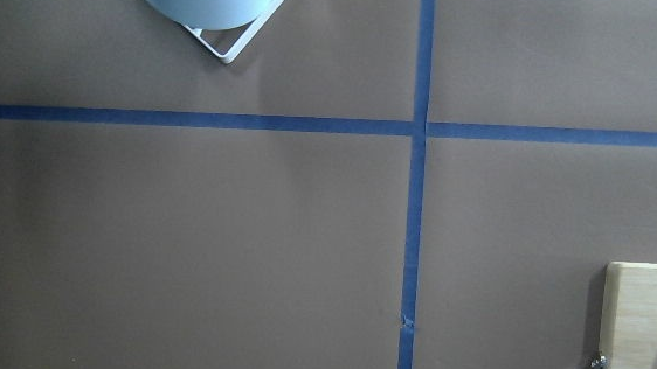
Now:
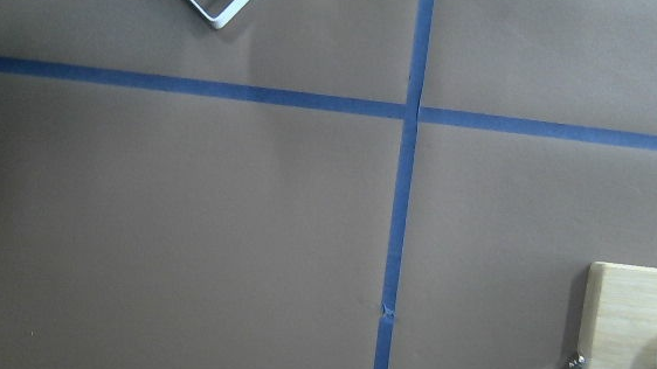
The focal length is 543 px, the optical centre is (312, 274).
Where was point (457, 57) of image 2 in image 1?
[461, 71]
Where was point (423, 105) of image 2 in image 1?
[430, 121]
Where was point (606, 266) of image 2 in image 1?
[623, 266]
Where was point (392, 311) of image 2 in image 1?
[411, 321]
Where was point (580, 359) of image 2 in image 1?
[602, 358]
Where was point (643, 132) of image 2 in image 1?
[652, 130]
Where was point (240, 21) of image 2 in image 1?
[247, 55]
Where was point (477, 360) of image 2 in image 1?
[499, 364]
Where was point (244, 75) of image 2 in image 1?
[256, 105]
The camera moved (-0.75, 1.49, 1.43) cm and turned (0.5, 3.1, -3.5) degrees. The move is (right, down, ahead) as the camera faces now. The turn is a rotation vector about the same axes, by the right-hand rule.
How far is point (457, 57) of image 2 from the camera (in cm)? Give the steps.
Same point in image 1: (461, 71)
Lens distortion: small
Corrected for the turn = (461, 71) rotated by (-0.5, -3.1, 3.5) degrees = (441, 88)
Disparity in y = 88 - 57 = 31 px
Pixels from centre = 88 - 274 = -186 px
Depth = (focal length × move down - pixels from centre × move ahead) / disparity = (543 × 1.49 - (-186) × 1.43) / 31 = (809.07 - (-265.98)) / 31 = 1075.05 / 31 = 34.7 cm
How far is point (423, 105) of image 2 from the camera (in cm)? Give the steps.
Same point in image 1: (430, 121)
Lens distortion: small
Corrected for the turn = (430, 121) rotated by (-0.5, -3.1, 3.5) degrees = (408, 134)
Disparity in y = 134 - 105 = 29 px
Pixels from centre = 134 - 274 = -140 px
Depth = (focal length × move down - pixels from centre × move ahead) / disparity = (543 × 1.49 - (-140) × 1.43) / 29 = (809.07 - (-200.2)) / 29 = 1009.27 / 29 = 34.8 cm
